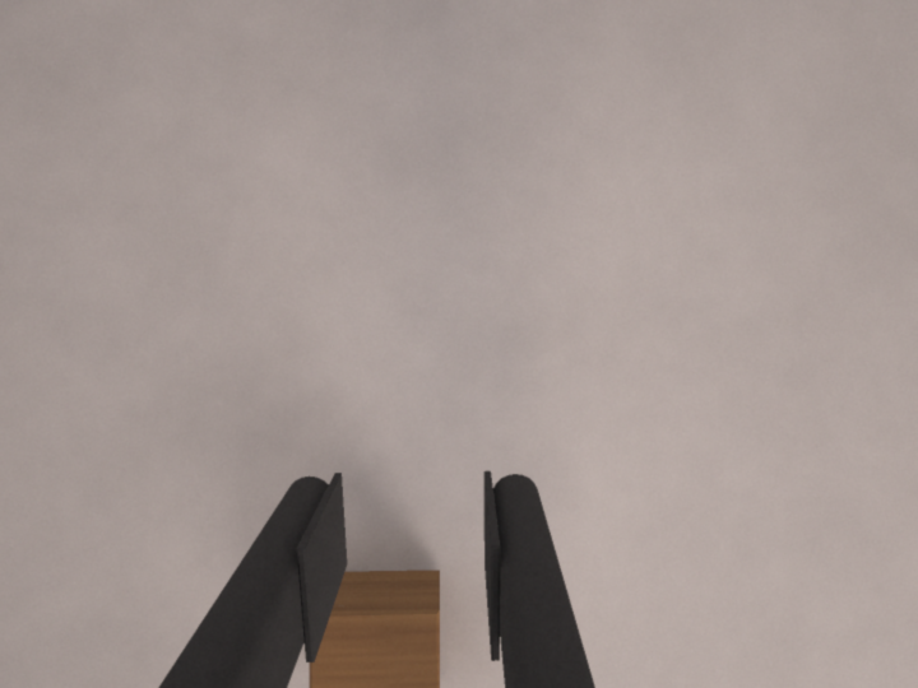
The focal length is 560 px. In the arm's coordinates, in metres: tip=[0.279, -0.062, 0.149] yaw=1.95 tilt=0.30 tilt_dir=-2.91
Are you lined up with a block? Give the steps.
Block: at (381, 632)
Going straight down, the gripper lands at: (427, 445)
Error right in the image ≈ -0.016 m
Error up in the image ≈ -0.062 m
Image right, in the arm's axes = (cos(yaw), sin(yaw)) = (cos(1.95), sin(1.95)) = (-0.370, 0.929)
Image up, in the arm's axes = (-sin(yaw), cos(yaw)) = (-0.929, -0.370)
Move = error right × image right + error up × image up = -0.016 × (-0.370, 0.929) + (-0.062) × (-0.929, -0.370) = (0.064, 0.008) m
New position = tip + move = (0.279, -0.062) + (0.064, 0.008) = (0.343, -0.054) m
Distance to move = √(0.064² + 0.008²) = 0.064 m
Lined up (within 0.02 m)? 0.064 ≥ 0.02, so no
